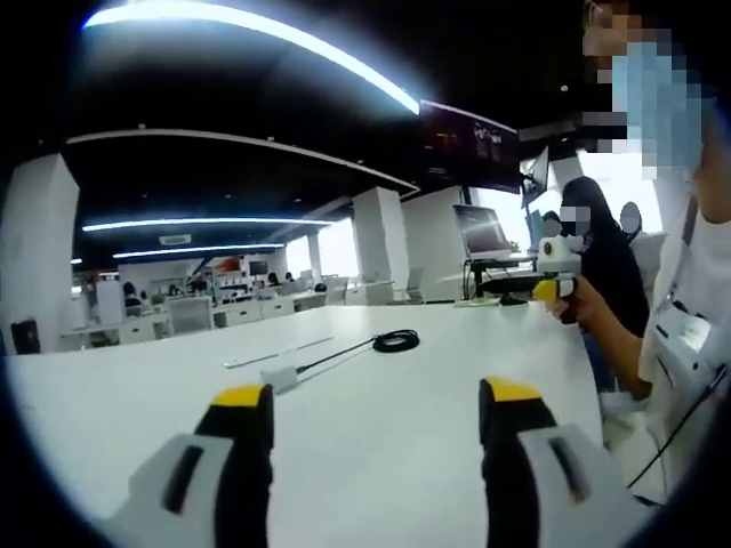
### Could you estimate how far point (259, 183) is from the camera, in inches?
146.5 in

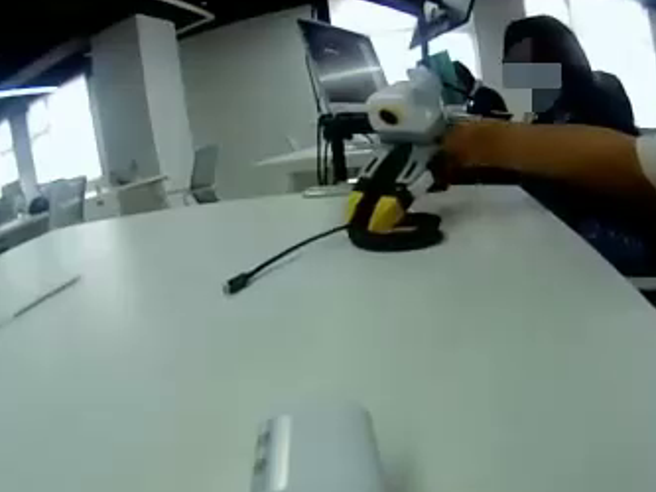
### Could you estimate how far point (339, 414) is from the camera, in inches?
4.7 in

